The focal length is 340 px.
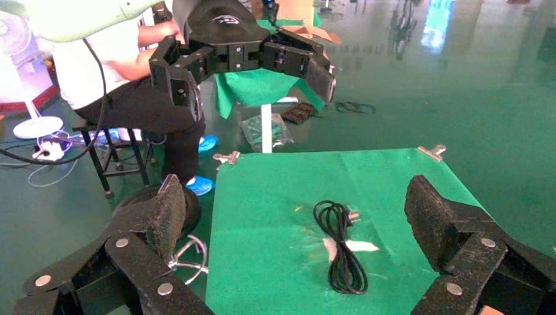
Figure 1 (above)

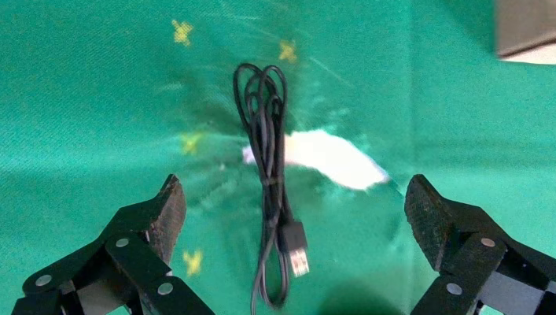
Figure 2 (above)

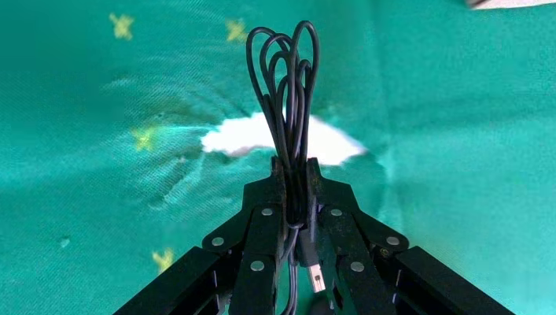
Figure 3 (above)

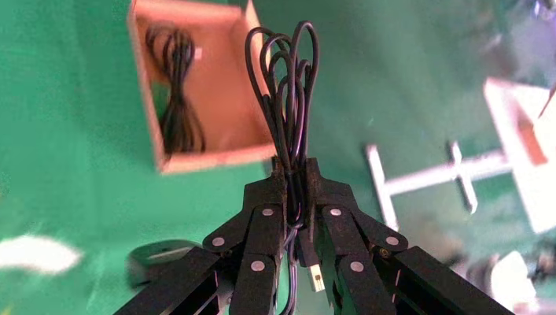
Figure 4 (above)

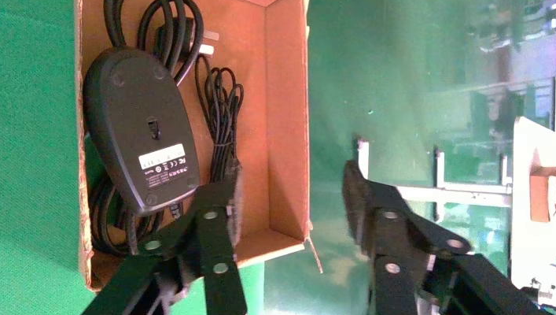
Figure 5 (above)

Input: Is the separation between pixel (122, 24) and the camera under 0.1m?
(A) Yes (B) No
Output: B
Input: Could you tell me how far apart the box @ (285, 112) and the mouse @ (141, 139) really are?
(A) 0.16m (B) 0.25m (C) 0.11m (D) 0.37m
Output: A
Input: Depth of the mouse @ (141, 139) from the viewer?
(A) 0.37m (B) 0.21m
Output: B
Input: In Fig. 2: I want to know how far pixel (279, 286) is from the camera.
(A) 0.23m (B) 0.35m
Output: A
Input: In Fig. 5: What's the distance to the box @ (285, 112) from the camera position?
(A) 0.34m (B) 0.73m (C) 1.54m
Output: A
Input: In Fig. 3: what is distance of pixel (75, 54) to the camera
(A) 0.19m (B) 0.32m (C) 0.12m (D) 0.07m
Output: A
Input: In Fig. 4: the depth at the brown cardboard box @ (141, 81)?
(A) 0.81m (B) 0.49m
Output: B
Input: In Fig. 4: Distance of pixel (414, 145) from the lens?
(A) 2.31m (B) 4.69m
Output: A
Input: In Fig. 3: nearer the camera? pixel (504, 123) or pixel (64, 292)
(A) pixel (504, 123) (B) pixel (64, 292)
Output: B
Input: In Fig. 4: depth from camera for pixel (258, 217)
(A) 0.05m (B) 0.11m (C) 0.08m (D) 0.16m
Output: B
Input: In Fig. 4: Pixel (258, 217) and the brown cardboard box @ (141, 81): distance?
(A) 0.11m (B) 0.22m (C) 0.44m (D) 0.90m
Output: C
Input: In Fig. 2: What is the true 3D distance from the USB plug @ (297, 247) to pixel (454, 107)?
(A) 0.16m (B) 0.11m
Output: A
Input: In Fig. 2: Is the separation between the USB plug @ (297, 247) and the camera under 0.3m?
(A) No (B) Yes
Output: B
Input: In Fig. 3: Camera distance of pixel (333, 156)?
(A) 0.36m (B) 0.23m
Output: B
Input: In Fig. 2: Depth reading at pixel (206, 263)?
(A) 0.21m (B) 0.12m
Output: A
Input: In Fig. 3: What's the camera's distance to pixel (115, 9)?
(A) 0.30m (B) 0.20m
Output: B
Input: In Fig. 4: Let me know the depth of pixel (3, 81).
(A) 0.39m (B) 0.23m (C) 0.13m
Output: A
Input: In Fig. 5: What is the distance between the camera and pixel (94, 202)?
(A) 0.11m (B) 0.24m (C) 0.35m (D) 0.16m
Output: B
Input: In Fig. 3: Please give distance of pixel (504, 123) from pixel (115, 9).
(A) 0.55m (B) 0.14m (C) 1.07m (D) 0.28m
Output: D
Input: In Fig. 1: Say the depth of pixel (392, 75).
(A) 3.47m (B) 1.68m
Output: A
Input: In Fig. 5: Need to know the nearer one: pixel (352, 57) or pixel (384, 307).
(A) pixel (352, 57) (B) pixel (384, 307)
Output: B
